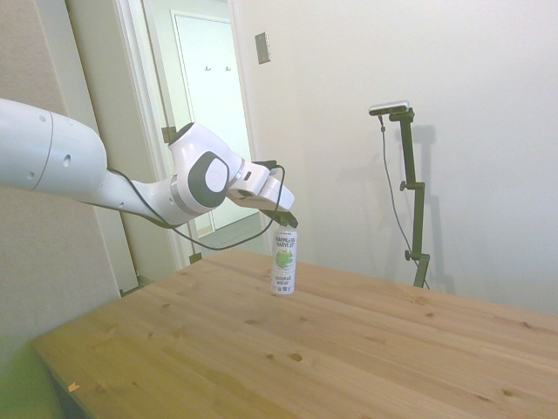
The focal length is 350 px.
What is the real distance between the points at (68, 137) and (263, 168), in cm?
34.9
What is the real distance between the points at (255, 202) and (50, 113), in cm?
41.7
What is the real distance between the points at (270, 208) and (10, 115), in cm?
47.3
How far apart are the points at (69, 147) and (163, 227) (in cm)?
27.7
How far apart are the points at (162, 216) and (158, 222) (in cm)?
2.4
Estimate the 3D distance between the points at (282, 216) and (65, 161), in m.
0.46
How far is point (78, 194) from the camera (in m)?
0.49
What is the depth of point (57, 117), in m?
0.45
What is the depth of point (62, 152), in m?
0.44
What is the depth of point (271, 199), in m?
0.70
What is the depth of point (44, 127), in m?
0.42
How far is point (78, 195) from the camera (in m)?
0.50
